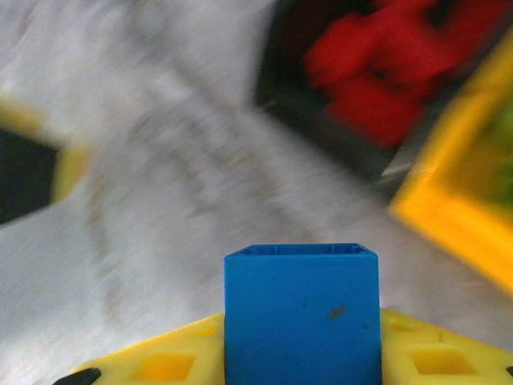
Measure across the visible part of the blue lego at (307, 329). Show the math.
Actual size ≈ 3.1 cm
Edge pixels: (224, 329), (380, 329)
Size in pixels = 380 - 224 = 156 px
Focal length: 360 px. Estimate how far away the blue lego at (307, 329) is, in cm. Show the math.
Distance = focal length · actual size / size in pixels = 360 · 3.1 / 156 = 7.2 cm
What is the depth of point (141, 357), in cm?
6.8
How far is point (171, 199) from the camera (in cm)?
26.6
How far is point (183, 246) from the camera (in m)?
0.25
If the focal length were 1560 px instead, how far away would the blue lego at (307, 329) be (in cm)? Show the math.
Distance = focal length · actual size / size in pixels = 1560 · 3.1 / 156 = 31.0 cm
